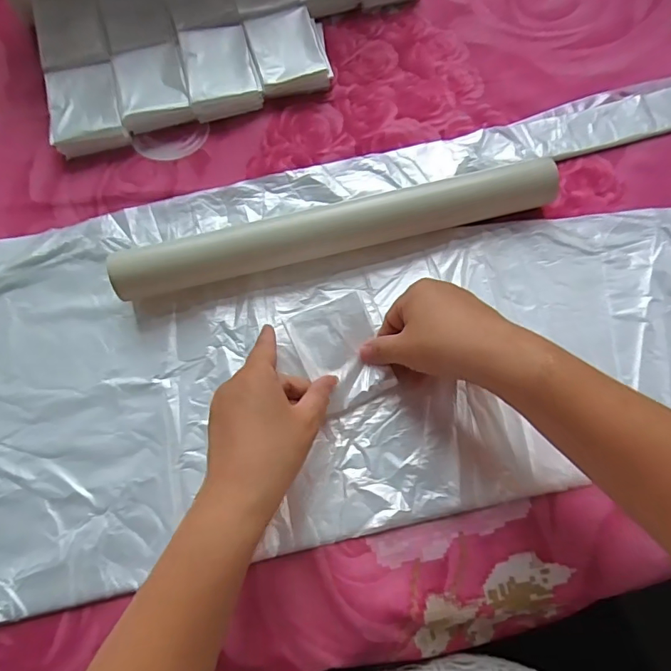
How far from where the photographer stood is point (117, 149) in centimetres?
45.1

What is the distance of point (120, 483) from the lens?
0.352m

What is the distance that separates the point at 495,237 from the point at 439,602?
278 millimetres

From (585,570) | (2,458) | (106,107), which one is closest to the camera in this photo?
(585,570)

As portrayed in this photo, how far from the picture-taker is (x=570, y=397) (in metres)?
0.255

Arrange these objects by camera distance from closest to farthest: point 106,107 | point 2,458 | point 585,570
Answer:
point 585,570 < point 2,458 < point 106,107

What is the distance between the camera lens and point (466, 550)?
1.078ft

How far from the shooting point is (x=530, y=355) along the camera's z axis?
26.8 centimetres

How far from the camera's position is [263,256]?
39.9 cm

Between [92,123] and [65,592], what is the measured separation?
1.262 feet

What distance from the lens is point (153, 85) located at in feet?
1.471

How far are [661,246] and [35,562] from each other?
0.525 m

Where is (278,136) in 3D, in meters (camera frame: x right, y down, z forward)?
(-0.052, -0.184, 0.448)

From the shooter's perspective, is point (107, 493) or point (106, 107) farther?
point (106, 107)

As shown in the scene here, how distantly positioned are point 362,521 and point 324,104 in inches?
14.71

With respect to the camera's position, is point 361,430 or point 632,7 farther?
point 632,7

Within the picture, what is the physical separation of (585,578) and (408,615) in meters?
0.120

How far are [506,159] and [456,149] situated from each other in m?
0.043

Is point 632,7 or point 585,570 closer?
point 585,570

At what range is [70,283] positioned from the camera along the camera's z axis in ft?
1.334

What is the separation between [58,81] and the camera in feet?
1.471

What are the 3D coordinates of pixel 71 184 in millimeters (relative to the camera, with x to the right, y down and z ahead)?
(-241, -138, 442)

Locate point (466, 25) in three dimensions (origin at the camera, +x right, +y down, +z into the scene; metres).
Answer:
(0.132, -0.310, 0.485)
